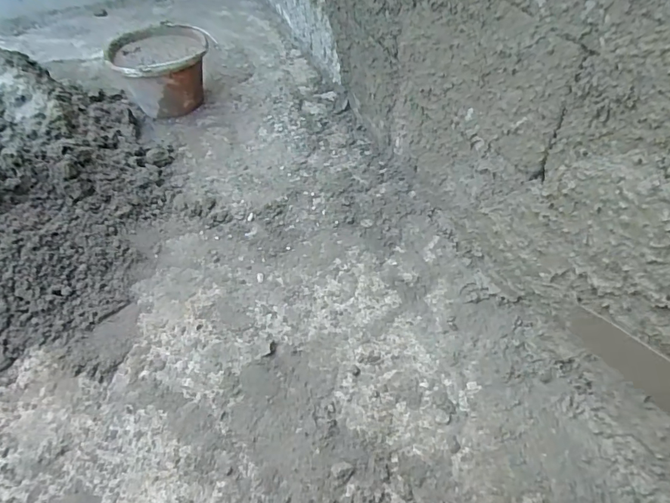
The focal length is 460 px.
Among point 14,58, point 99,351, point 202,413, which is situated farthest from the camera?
point 14,58

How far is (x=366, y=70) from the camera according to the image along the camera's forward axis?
1.04 m

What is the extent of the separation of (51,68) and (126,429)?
44.14 inches

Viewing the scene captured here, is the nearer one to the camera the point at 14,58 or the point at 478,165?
the point at 478,165

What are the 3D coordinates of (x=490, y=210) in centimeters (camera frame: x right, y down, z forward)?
(25.9, -6.8, 77.3)

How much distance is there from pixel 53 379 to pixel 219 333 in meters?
0.27

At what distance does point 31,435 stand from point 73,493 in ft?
0.41

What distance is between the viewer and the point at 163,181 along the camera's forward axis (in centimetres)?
102.0

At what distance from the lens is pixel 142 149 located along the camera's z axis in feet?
3.55

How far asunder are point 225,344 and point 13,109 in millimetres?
627

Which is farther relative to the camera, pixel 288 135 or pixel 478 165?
pixel 288 135

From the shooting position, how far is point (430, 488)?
0.63 metres

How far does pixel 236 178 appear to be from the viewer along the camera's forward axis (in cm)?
104.8

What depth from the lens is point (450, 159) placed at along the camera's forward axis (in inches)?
33.38

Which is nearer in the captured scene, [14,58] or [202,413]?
[202,413]

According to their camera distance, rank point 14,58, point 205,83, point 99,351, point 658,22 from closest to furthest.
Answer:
point 658,22 → point 99,351 → point 14,58 → point 205,83

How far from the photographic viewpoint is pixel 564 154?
589 mm

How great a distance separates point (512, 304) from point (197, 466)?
564 millimetres

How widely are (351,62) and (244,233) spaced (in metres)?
0.50

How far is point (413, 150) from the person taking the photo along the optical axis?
0.97m

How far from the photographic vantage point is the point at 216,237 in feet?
3.06

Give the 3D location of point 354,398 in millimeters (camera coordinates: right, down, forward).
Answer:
(30, 227, 716)

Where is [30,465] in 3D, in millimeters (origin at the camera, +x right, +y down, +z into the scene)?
(-440, 309, 670)
